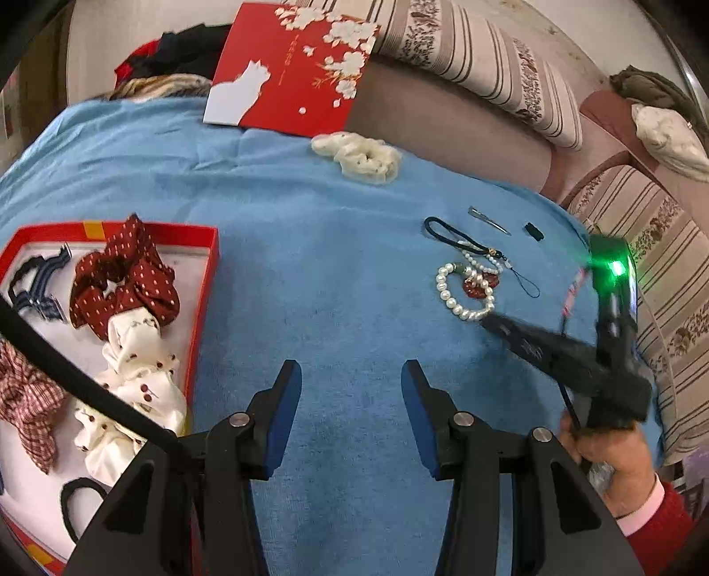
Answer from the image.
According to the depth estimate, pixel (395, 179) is 14.1 inches from the camera.
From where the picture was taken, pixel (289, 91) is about 12.7 inches away.
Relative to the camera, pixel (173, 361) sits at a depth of 4.4 inches.
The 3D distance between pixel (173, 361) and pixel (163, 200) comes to 7.6 inches.
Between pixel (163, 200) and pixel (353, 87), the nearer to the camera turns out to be pixel (163, 200).
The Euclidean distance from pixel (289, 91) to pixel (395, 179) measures 8.6 inches.
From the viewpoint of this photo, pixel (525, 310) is 11.1 inches away.
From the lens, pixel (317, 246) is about 9.2 inches away.
